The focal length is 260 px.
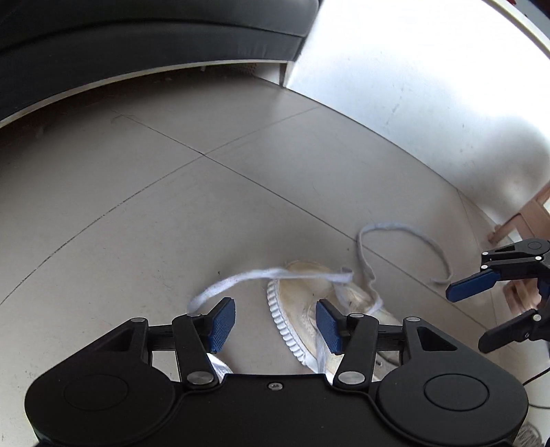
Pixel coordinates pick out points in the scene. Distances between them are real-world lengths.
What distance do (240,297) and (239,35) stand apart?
2.164ft

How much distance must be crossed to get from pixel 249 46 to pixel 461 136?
797mm

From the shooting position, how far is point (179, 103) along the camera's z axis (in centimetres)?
56.0

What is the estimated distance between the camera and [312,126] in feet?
2.285

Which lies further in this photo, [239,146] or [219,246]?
[239,146]

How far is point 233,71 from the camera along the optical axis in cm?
92.6

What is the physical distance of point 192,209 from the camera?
1.093 ft

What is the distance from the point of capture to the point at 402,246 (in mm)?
417

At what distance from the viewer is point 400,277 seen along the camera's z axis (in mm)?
357

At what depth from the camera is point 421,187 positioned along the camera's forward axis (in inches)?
26.53

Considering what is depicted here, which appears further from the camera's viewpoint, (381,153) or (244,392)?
(381,153)

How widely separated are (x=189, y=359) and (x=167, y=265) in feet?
0.706

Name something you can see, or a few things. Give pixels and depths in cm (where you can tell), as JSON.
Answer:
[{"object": "grey tiled floor", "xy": [172, 206], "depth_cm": 32.7}, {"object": "ribbed rubber sole", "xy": [279, 320], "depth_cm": 23.7}, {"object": "black leather sofa", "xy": [138, 38]}]

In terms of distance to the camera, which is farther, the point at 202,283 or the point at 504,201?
the point at 504,201

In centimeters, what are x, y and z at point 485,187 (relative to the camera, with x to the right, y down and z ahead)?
(81.1, -21.7, 78.8)

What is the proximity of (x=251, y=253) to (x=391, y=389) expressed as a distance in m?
0.258

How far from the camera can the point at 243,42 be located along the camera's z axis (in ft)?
1.831

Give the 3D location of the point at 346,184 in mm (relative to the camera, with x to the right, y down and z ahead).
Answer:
(129, -115, 505)
